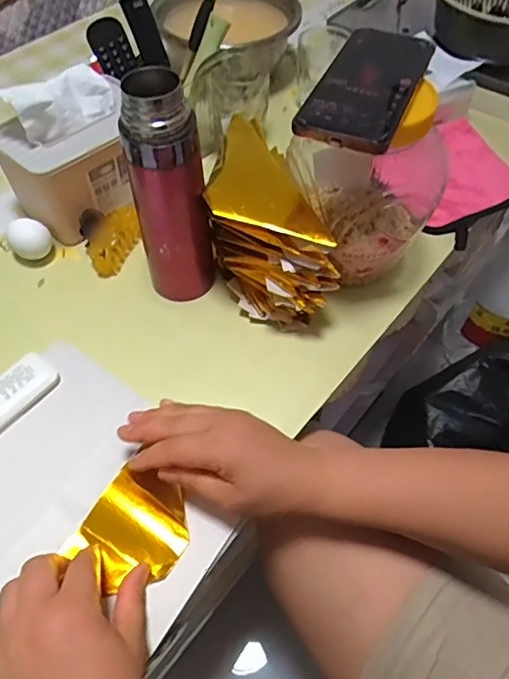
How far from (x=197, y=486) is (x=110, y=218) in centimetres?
33.2

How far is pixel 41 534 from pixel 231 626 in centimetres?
49.8

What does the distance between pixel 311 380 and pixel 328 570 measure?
0.567ft

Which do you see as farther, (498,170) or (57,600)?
(498,170)

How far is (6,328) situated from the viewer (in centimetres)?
53.1

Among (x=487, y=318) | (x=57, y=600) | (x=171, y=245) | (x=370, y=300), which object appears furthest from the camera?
(x=487, y=318)

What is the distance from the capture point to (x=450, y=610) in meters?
0.402

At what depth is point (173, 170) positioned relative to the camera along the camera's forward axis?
0.430 metres

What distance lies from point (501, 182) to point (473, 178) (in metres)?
0.030

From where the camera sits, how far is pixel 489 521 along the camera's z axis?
0.351m

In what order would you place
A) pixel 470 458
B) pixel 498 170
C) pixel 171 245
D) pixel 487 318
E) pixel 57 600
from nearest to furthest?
1. pixel 57 600
2. pixel 470 458
3. pixel 171 245
4. pixel 498 170
5. pixel 487 318

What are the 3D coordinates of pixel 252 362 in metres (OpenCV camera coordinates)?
(-0.002, 0.023, 0.519)

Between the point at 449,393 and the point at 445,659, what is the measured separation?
485mm

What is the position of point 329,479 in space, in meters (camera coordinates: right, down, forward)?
(0.055, 0.102, 0.374)

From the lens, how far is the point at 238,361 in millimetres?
521

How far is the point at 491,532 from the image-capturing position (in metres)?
0.352

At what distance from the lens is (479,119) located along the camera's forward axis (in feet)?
2.529

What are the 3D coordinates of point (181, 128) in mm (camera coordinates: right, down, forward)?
(-58, -166, 407)

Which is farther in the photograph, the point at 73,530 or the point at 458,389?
the point at 458,389

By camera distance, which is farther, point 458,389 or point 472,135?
point 458,389

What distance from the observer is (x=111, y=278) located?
56.3 cm

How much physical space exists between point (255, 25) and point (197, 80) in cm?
23.4

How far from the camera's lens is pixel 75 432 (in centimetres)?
44.6
